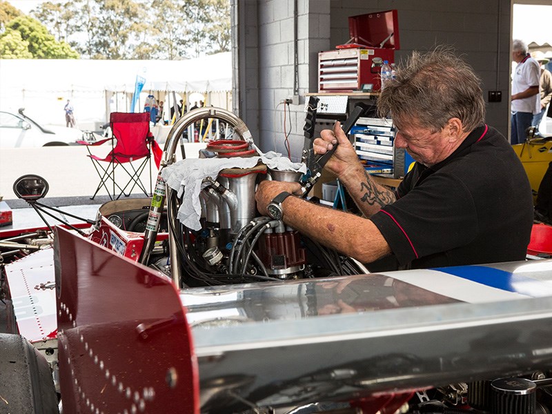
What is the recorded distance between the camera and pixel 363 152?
6.24 metres

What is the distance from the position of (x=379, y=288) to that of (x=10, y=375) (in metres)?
0.91

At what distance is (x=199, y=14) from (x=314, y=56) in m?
16.8

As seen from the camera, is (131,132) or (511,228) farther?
(131,132)

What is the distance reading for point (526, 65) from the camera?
884cm

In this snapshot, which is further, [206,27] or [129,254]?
[206,27]

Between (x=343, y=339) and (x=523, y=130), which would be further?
(x=523, y=130)

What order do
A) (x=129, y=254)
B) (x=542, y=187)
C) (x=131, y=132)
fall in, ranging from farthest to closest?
(x=131, y=132), (x=542, y=187), (x=129, y=254)

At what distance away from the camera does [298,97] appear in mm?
7715

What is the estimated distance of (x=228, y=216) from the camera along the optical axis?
2008 millimetres

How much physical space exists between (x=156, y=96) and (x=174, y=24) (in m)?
4.99

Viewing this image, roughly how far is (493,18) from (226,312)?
28.5ft

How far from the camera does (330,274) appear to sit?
205cm

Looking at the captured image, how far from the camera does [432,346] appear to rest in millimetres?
817

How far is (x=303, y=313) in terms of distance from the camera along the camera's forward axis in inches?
33.9

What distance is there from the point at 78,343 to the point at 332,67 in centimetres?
607

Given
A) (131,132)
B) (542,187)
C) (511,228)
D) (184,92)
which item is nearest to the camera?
(511,228)

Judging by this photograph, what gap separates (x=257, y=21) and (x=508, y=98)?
11.7 feet

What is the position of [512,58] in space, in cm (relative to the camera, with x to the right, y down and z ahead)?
(322, -202, 889)

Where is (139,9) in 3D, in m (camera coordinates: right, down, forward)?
(-5.47, -7.90, 26.06)

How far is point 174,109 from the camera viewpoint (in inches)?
749

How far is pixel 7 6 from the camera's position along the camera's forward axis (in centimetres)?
2791

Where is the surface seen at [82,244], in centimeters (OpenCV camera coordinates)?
(-32, 6, 109)
